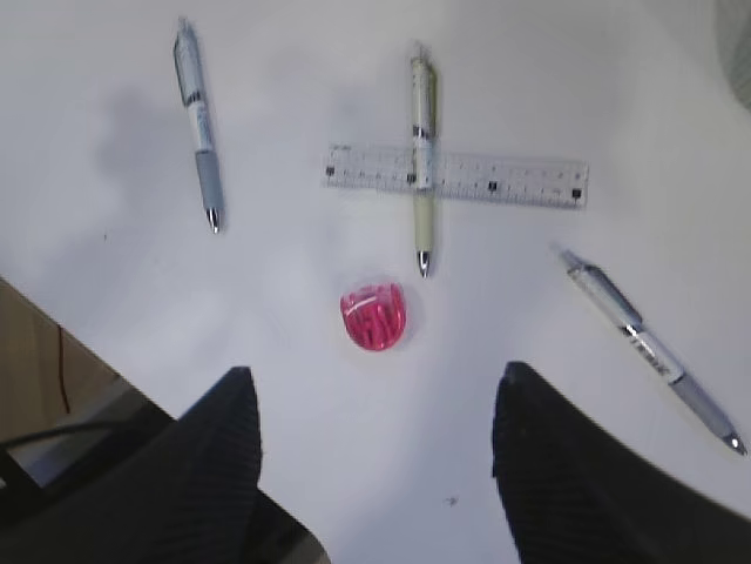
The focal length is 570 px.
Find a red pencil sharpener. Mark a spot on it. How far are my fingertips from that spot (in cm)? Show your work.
Where the fingertips would meet: pixel (372, 380), depth ≈ 12.1 cm
Red pencil sharpener: pixel (373, 311), depth ≈ 34.7 cm
Forward = object depth − fingertip depth = 34.7 − 12.1 = 22.6 cm
Right of the fingertips ≈ -0.1 cm
Down from the fingertips ≈ 0.6 cm
Distance = √(forward² + right² + down²) = √(22.6² + (-0.1)² + 0.6²) = 22.6 cm
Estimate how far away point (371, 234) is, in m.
0.37
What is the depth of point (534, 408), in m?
0.10
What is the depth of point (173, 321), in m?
0.39
